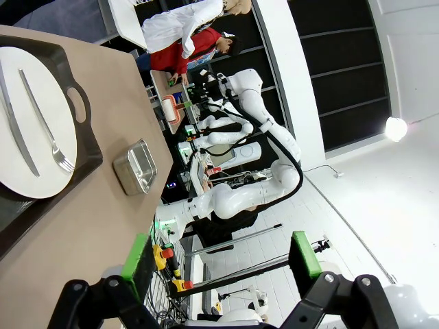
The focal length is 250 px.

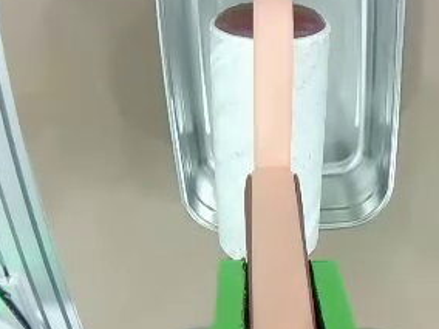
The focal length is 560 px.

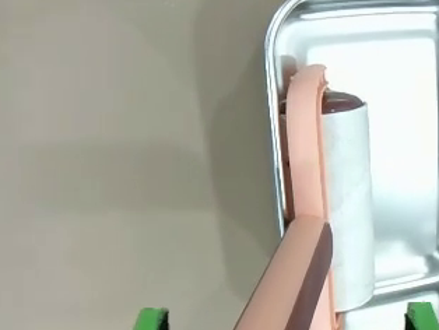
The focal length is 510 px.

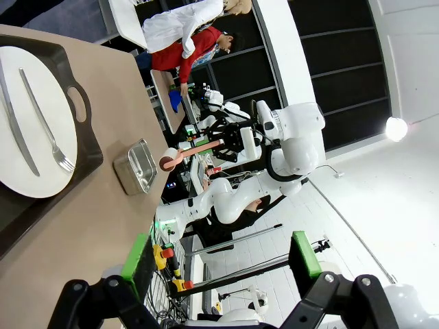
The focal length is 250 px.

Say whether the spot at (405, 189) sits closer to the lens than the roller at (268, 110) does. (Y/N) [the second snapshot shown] N.
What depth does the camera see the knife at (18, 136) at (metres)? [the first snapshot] 0.28 meters.
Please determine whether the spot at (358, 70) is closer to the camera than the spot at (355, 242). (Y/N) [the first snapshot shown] N.
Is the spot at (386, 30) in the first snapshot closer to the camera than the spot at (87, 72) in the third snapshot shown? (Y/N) N.
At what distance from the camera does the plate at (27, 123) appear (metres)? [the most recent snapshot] 0.31 meters.
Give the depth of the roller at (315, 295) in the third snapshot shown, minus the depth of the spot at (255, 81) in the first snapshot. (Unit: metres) -0.82 meters.
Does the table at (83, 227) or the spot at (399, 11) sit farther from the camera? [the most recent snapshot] The spot at (399, 11).
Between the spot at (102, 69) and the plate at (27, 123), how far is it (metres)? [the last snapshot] 0.45 meters.
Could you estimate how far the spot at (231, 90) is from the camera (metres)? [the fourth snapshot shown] 4.57 meters.
